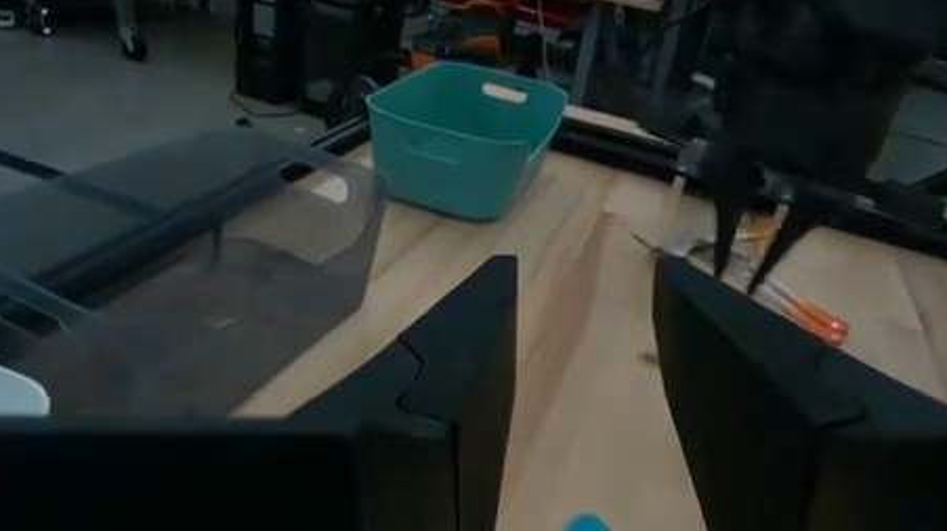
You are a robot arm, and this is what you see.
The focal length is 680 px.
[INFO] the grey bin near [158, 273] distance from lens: 42.4 centimeters.
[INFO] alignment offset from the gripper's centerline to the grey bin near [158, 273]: 24.7 centimeters to the left and 14.7 centimeters down.
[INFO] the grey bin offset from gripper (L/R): 24.7 centimeters to the left.
